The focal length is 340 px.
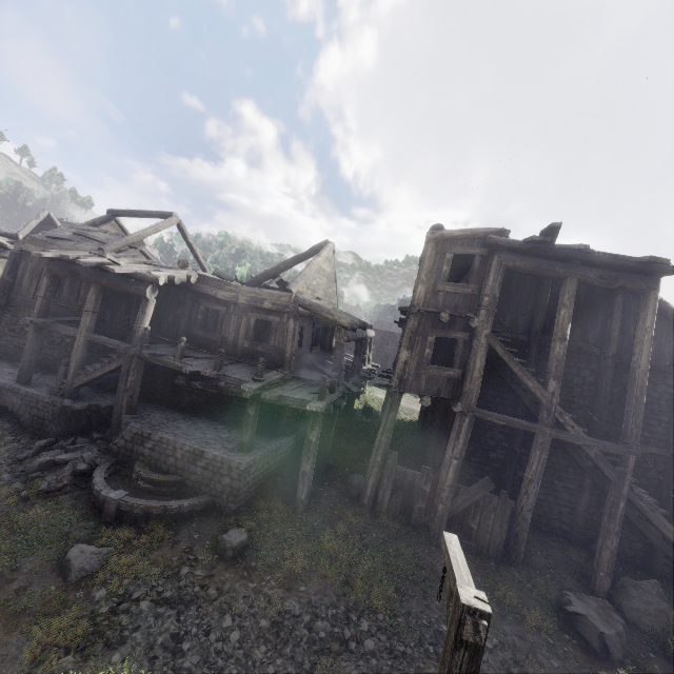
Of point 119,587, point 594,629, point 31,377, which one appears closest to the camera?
point 119,587

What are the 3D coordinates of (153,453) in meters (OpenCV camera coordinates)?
(-5.85, 3.70, 10.72)

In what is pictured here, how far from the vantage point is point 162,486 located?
10320 millimetres

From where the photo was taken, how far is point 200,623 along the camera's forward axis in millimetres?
6977

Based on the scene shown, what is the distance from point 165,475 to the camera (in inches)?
406

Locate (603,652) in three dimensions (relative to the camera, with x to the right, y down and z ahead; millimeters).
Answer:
(6350, 7502, 8016)

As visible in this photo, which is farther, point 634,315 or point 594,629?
point 634,315

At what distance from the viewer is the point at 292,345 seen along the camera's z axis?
1305 centimetres

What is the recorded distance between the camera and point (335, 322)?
42.3 feet

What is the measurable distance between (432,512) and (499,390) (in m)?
5.11

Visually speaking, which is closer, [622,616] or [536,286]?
[622,616]

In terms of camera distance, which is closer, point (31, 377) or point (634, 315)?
point (634, 315)

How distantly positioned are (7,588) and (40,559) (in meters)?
0.70

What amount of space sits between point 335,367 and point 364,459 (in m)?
4.46

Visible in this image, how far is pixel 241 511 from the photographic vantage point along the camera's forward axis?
398 inches

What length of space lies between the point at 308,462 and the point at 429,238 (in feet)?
27.3

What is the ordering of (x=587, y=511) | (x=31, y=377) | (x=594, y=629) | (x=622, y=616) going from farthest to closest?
(x=31, y=377), (x=587, y=511), (x=622, y=616), (x=594, y=629)

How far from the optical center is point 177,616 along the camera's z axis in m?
7.07

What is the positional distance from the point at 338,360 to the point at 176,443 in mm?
6065

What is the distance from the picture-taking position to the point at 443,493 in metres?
10.5

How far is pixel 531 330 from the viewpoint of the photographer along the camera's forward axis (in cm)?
1250

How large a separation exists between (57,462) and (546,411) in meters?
15.0

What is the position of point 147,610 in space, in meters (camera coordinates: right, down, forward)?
(-3.97, 5.75, 7.09)
